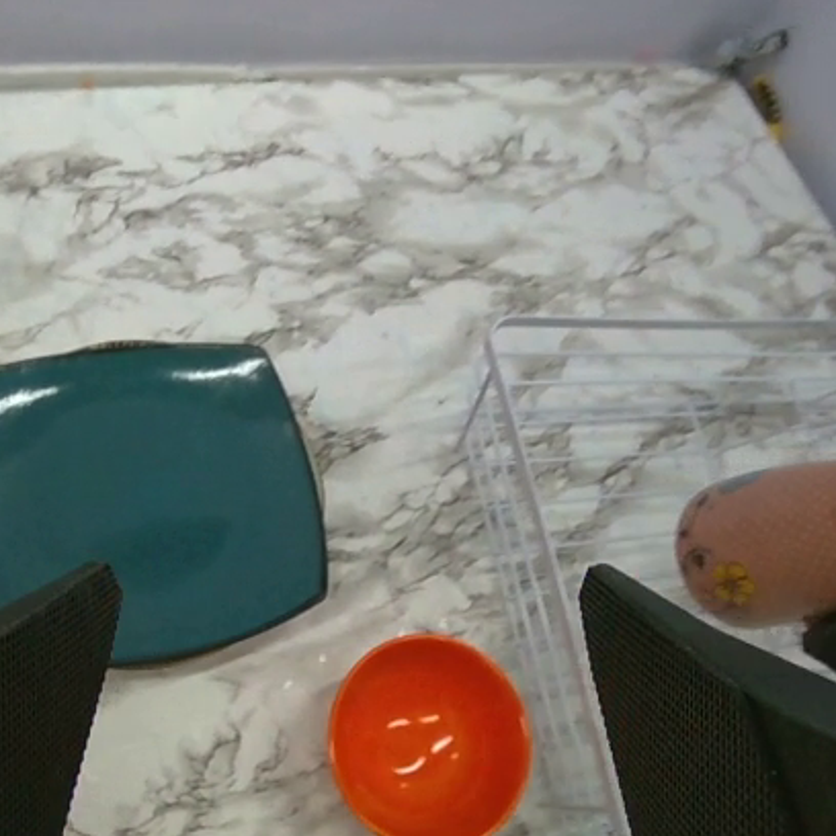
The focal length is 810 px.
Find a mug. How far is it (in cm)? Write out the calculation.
Location: (798, 537)
Endpoints: (786, 465), (828, 611)
Size in the image = √((828 - 786)² + (611 - 465)²) = 152 px
Actual size ≈ 7.0 cm
Distance = focal length · actual size / size in the image = 810 · 7.0 / 152 = 37.3 cm
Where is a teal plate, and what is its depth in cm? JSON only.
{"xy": [142, 492], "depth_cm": 45.1}
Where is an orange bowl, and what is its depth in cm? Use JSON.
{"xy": [429, 738], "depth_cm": 44.8}
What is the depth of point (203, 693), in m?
0.448
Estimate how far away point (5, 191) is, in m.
0.541
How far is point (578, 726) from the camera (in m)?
0.507
